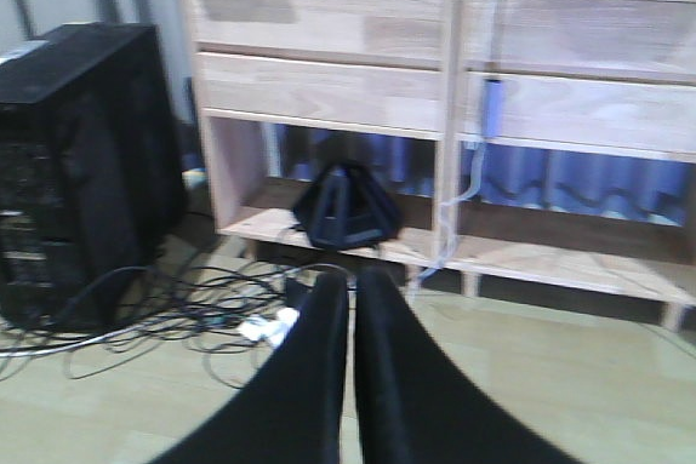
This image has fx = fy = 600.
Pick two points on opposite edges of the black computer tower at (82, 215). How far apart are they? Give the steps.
Physical size ≈ 75.7 cm
Endpoints: (82, 24), (82, 330)
Size in the image = 330 - 24 = 306 px
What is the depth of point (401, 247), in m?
1.492
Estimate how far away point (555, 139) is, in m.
1.205
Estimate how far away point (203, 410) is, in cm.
123.6
